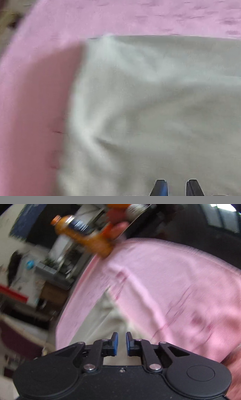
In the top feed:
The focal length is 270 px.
What's the depth of pixel x=136, y=61 in this frame?
(A) 27.7 cm
(B) 18.5 cm
A
Which one is farther, camera-wise: the pink blanket at x=173, y=0 or the pale grey-beige cloth at x=238, y=117?
(A) the pink blanket
(B) the pale grey-beige cloth
A
Check which of pixel x=49, y=122 and pixel x=142, y=10 is farther from the camera.
(A) pixel x=49, y=122
(B) pixel x=142, y=10
B
